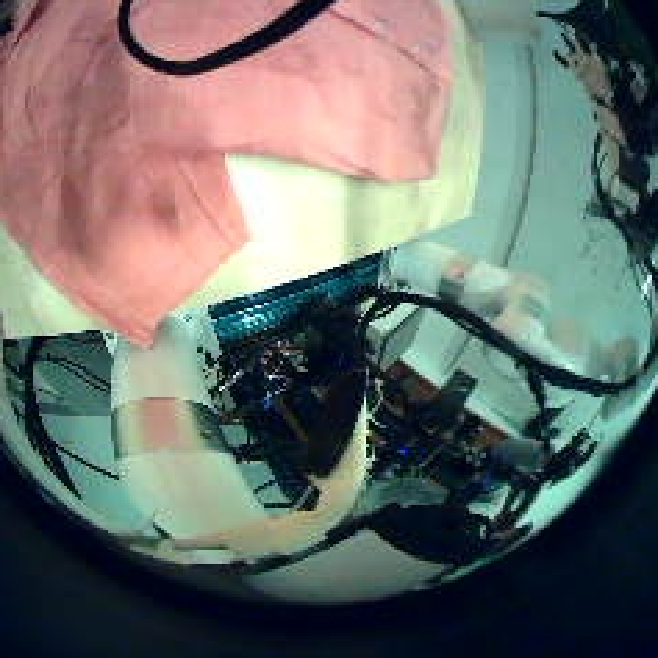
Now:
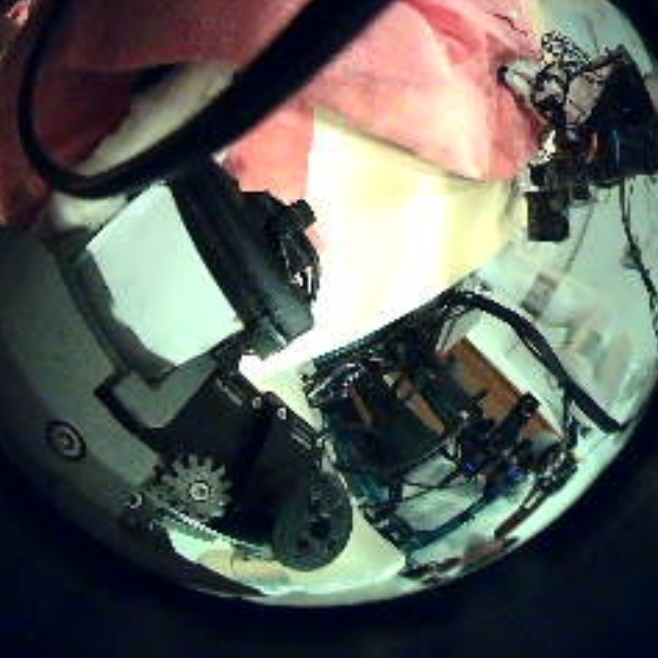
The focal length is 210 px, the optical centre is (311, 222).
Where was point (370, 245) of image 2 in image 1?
[254, 175]
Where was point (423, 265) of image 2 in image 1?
[313, 217]
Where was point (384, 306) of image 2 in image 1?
[276, 254]
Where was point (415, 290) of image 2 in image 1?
[309, 245]
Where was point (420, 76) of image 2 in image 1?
[303, 57]
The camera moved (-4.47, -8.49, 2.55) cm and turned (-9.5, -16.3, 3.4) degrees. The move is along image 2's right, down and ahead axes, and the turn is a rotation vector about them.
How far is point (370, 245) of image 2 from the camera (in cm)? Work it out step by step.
Same point in image 1: (254, 175)
Lens distortion: small
Without the rotation = (254, 175) rotated by (9.5, 16.3, -3.4) degrees = (310, 141)
Shift in y = 141 − 245 = -104 px
Pixels from centre = 141 − 222 = -81 px
Depth = (focal length × move down − pixels from centre × move ahead) / shift = (210 × (-8.49) − (-81) × 2.55) / (-104) = (-1782.9 − (-206.55)) / (-104) = -1576.35 / (-104) = 15.2 cm
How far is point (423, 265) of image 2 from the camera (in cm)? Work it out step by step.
Same point in image 1: (313, 217)
Lens distortion: too large to triangulate
Depth by eye ≈ 18.6 cm
